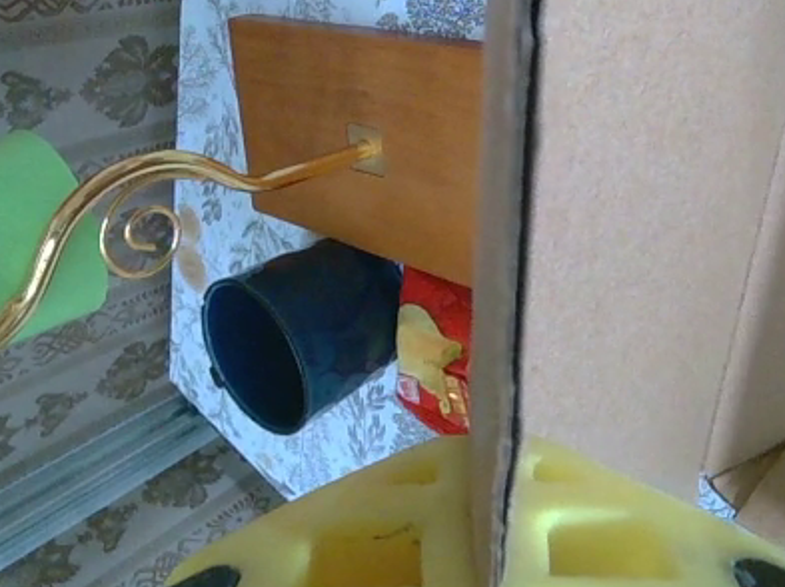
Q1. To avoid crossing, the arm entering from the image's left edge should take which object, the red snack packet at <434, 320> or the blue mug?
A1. The blue mug

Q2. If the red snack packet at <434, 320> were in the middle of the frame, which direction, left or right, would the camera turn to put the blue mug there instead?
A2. Left

